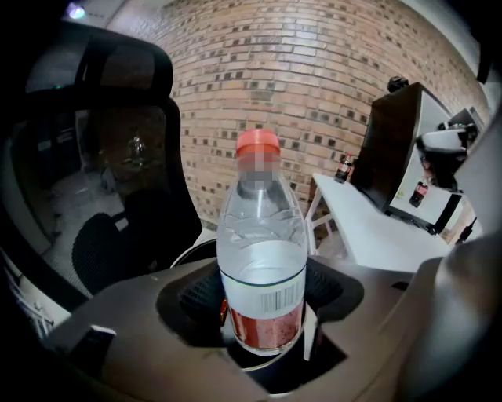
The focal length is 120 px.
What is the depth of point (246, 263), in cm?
6.1
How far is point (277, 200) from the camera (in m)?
0.07
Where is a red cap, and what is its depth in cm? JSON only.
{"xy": [260, 144], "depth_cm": 7.6}
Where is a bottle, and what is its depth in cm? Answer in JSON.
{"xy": [262, 235], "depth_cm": 6.3}
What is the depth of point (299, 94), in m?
0.46
